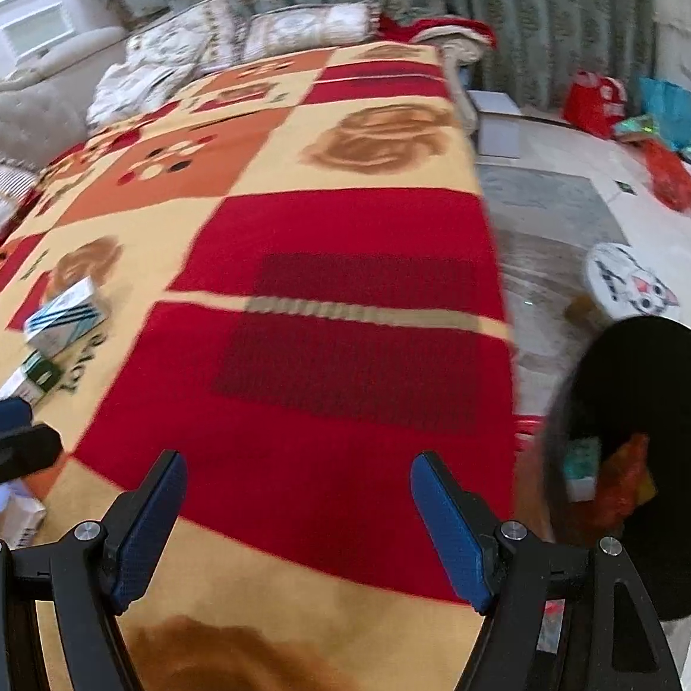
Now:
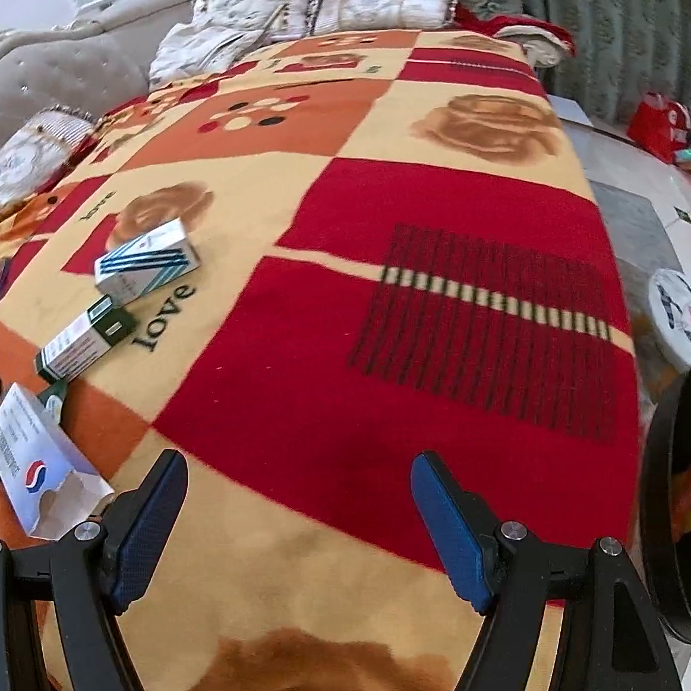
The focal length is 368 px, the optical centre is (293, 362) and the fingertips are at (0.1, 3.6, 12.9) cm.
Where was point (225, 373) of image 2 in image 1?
[124, 407]
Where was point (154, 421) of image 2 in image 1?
[74, 452]
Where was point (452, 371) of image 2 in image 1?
[306, 385]
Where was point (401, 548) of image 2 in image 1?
[275, 548]
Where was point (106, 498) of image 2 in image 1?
[37, 514]
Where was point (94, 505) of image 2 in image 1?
[28, 522]
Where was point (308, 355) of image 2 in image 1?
[184, 385]
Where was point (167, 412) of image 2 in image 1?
[82, 443]
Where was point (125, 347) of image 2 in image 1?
[55, 392]
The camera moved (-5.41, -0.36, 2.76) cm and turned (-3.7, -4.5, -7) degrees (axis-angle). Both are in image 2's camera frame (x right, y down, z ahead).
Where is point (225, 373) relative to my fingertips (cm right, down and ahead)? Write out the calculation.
In image 1: (124, 407)
Lens distortion: too large to triangulate
Estimated depth ≈ 19.0 cm
Right of the camera = (x − centre x) × depth ÷ focal length = (225 − 293) × 19.0 ÷ 368 = -3.5 cm
Down from the camera = (y − centre y) × depth ÷ focal length = (373 − 362) × 19.0 ÷ 368 = 0.6 cm
From the fingertips = (right, down, depth) − fingertips = (-3.5, 0.6, 19.0) − (0.1, 3.6, 12.9) = (-3.6, -3.0, 6.1) cm
Would closing now pinch that exact spot? no
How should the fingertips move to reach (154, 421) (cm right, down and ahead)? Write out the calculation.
In image 1: (74, 452)
Lens distortion: too large to triangulate
Estimated depth ≈ 18.2 cm
Right of the camera ≈ -7.3 cm
Down from the camera ≈ 3.1 cm
From the fingertips = (right, down, depth) − fingertips = (-7.3, 3.1, 18.2) − (0.1, 3.6, 12.9) = (-7.4, -0.5, 5.3) cm
Would closing now pinch that exact spot? no
